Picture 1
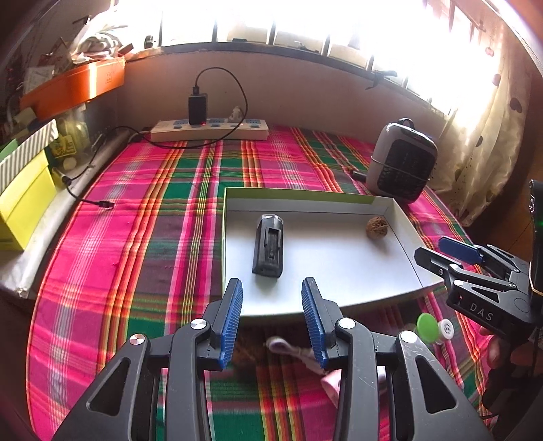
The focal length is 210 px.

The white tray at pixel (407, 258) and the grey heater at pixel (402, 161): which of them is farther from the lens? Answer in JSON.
{"answer": "grey heater"}

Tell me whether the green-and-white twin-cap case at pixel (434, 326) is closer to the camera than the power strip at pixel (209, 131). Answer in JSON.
{"answer": true}

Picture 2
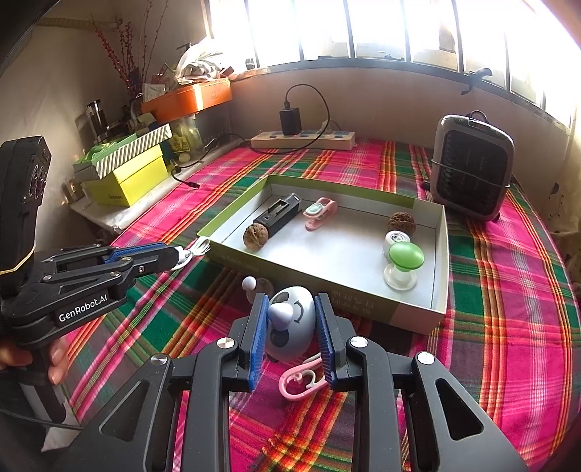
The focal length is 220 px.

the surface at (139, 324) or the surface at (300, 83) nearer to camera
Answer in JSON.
{"answer": "surface at (139, 324)"}

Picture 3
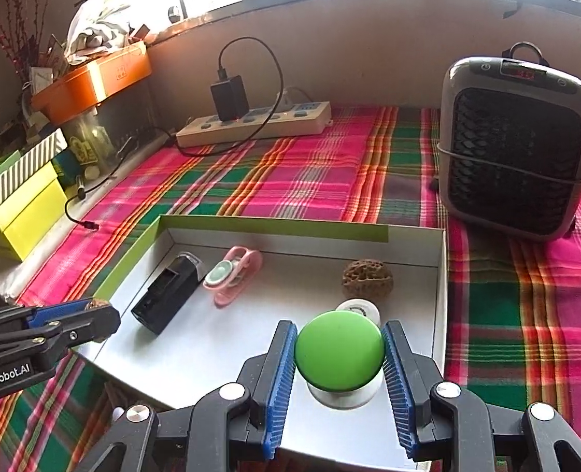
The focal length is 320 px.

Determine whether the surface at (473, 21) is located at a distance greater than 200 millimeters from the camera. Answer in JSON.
{"answer": true}

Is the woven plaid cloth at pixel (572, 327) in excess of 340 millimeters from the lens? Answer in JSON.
{"answer": false}

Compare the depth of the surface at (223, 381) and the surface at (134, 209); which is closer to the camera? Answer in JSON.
{"answer": "surface at (223, 381)"}

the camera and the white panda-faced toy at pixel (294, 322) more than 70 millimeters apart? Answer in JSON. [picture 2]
{"answer": true}

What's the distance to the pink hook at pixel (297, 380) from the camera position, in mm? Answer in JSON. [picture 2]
{"answer_mm": 129}

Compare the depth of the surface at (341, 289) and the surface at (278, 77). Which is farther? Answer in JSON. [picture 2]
{"answer": "surface at (278, 77)"}

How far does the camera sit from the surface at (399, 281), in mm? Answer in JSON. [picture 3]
{"answer_mm": 204}

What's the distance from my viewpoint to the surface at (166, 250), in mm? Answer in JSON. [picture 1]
{"answer_mm": 199}

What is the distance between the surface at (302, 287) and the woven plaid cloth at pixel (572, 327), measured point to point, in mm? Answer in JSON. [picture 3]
{"answer_mm": 190}

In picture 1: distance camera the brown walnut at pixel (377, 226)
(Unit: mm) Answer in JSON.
{"answer_mm": 240}

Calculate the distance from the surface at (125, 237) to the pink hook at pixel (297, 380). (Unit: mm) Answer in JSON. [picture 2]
{"answer_mm": 363}

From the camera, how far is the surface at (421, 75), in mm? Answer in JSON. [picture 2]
{"answer_mm": 339}

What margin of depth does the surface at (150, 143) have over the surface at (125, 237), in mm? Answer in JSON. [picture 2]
{"answer_mm": 99}

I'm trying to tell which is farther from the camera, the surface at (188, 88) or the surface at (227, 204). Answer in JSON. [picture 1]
{"answer": "surface at (188, 88)"}

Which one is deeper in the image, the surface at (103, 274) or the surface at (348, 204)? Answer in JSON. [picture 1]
{"answer": "surface at (348, 204)"}

